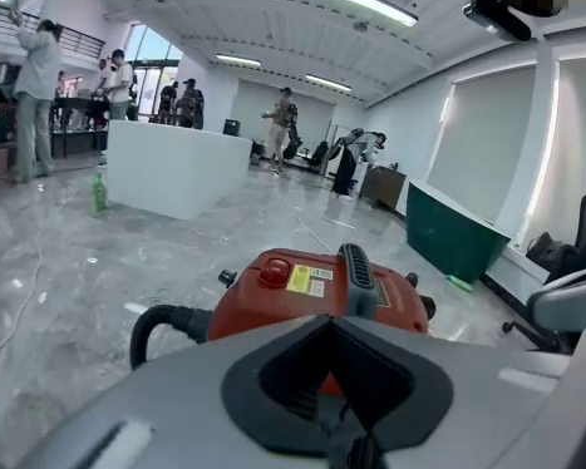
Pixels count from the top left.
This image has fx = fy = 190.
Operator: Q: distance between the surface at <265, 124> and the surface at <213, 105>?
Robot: approx. 72.1 inches
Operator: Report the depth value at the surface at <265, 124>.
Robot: approx. 222.7 inches
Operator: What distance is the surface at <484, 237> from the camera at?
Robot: approx. 37.3 inches
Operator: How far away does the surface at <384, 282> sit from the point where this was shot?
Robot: approx. 9.7 inches
